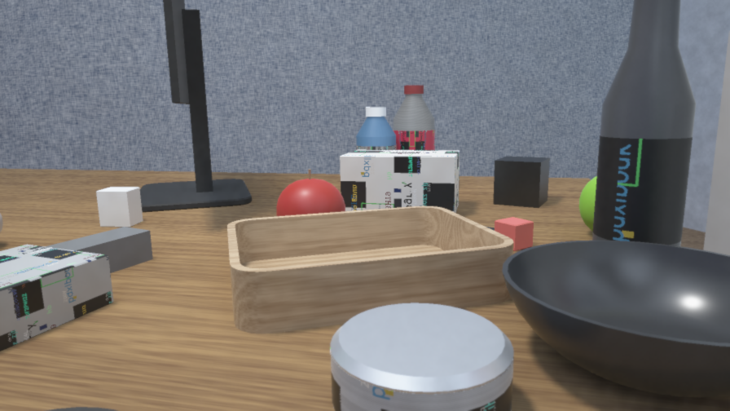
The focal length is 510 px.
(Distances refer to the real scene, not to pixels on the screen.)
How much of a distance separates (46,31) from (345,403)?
2.665m

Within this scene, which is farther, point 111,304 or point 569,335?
point 111,304

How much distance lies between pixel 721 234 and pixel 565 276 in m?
0.699

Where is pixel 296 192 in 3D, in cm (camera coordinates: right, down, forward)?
(-6.8, -1.3, 50.7)

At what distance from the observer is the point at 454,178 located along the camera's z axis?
62.4 cm

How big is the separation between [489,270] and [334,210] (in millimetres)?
195

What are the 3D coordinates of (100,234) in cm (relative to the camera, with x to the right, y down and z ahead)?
(-24.2, 2.6, 46.9)

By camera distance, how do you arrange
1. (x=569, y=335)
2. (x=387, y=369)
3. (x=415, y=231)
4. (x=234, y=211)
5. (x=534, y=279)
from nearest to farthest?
(x=387, y=369) → (x=569, y=335) → (x=534, y=279) → (x=415, y=231) → (x=234, y=211)

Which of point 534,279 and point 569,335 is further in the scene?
point 534,279

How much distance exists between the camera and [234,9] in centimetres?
255.9

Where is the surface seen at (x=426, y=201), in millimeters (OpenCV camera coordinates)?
(77, -5, 638)

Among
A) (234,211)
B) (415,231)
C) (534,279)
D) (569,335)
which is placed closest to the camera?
(569,335)

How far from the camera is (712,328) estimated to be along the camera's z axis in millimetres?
300

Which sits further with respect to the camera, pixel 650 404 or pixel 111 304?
pixel 111 304

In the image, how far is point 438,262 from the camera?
0.348 m

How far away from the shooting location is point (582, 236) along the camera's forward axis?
1.786ft

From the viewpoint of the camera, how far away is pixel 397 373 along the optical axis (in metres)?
0.207

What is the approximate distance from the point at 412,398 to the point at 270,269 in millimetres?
146

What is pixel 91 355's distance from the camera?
30.0 cm

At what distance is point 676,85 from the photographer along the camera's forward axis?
1.135 ft

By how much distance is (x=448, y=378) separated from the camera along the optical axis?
20.4 cm

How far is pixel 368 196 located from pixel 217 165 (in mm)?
2162

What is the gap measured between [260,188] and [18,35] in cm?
206.7
